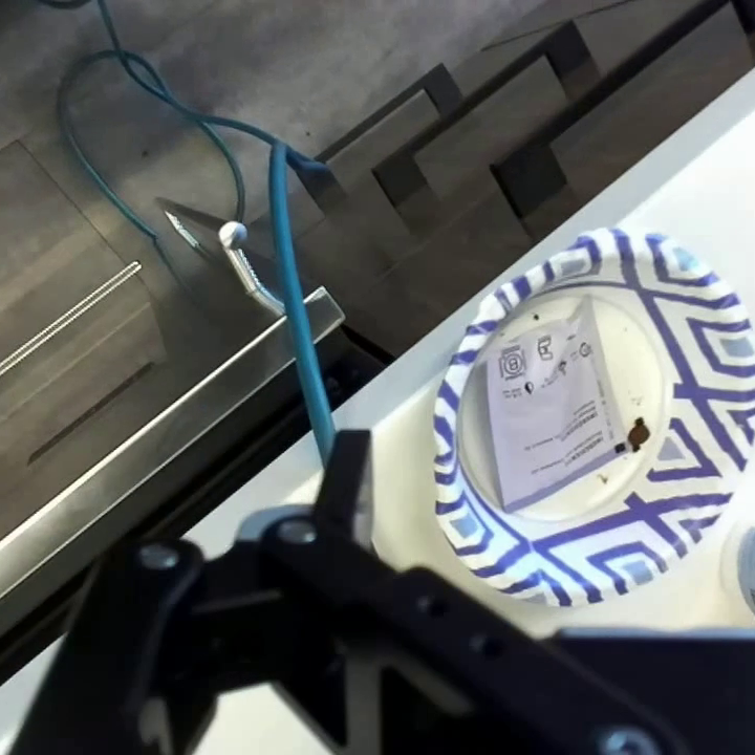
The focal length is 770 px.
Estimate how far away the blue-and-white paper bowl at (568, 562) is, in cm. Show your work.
Actual size ≈ 14.3 cm
Edge pixels: (508, 593), (681, 248)
Apparent size = √((681 - 508)² + (593 - 248)²) = 386 px
Distance = focal length × actual size / apparent size = 770 × 14.3 / 386 = 28.5 cm
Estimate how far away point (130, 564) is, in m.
0.10
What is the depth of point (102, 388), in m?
1.03
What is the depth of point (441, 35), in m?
1.09
